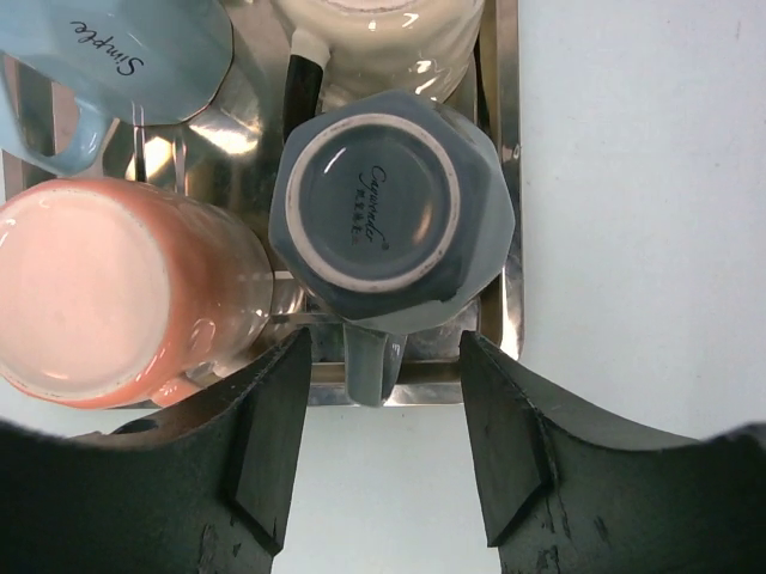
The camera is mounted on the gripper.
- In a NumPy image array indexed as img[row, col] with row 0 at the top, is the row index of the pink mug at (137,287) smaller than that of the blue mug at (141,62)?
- no
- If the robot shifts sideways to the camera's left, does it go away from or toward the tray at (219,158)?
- toward
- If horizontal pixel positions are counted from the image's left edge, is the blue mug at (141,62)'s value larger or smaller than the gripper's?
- smaller
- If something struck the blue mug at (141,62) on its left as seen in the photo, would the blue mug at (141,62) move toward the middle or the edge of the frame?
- the middle
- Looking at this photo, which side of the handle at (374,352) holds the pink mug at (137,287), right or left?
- left
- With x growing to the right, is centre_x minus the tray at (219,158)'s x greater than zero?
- yes
